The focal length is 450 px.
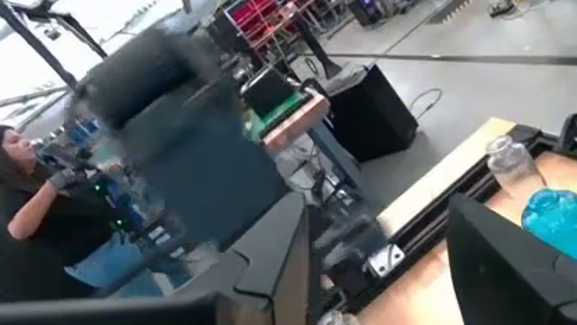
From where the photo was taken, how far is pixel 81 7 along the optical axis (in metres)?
3.989

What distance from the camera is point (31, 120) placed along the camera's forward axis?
3.887 meters

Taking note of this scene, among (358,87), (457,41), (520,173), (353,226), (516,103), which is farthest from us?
(457,41)

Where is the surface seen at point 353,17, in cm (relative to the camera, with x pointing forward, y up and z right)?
(509.3, 167.1, 75.3)

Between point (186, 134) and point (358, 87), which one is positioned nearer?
point (186, 134)

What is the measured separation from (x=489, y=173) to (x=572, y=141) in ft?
0.455

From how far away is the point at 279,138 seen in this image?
1.905m

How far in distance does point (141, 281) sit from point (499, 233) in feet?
7.904

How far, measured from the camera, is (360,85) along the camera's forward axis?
2.923m

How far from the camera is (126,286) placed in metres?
2.279

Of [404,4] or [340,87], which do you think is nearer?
[340,87]

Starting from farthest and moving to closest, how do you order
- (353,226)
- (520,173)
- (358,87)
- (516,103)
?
1. (358,87)
2. (516,103)
3. (520,173)
4. (353,226)

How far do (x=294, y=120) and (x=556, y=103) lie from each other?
1476 millimetres

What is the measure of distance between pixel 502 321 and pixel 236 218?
17.2cm

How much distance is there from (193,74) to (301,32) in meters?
4.771

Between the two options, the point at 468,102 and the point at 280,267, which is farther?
the point at 468,102

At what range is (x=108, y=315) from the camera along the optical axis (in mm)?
40

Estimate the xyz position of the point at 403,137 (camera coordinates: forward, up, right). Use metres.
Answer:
(3.044, 0.173, 0.797)

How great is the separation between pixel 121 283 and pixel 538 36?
308.2cm

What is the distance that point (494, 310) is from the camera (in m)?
0.075

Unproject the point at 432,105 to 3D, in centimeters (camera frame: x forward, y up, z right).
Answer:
(334.9, 43.8, 110.9)

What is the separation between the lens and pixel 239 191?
23.2cm

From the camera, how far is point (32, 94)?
12.835 ft
